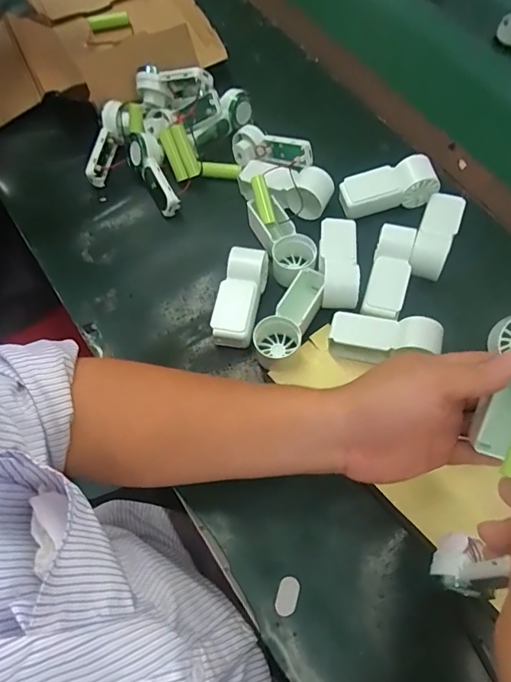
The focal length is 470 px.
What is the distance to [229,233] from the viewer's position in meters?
0.473

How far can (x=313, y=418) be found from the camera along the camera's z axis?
27.6cm

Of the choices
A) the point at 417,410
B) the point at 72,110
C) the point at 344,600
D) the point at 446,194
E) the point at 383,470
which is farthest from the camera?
the point at 72,110

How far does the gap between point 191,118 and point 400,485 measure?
0.404 m

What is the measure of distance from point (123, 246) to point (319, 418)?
30.4 cm

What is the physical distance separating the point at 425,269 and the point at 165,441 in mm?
273

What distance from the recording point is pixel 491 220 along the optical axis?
459mm

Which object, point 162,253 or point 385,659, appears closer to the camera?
point 385,659

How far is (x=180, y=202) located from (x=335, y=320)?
0.208m

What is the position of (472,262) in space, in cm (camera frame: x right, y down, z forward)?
(21.2, -7.6, 45.0)

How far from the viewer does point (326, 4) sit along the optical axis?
0.765m

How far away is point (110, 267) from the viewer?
1.563ft

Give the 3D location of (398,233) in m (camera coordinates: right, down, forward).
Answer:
(0.131, -0.098, 0.427)

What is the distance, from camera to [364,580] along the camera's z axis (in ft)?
1.075

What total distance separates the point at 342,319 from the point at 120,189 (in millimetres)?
286

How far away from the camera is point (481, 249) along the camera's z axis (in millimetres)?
451

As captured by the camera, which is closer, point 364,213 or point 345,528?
point 345,528

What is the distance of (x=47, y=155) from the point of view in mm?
556

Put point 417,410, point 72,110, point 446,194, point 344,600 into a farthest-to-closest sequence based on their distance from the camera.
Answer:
1. point 72,110
2. point 446,194
3. point 344,600
4. point 417,410

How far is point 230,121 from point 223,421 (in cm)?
36.4

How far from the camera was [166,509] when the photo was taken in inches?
19.79

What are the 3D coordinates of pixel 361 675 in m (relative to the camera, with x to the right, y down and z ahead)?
(0.073, 0.231, 0.301)

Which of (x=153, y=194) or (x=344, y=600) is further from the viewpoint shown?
(x=153, y=194)
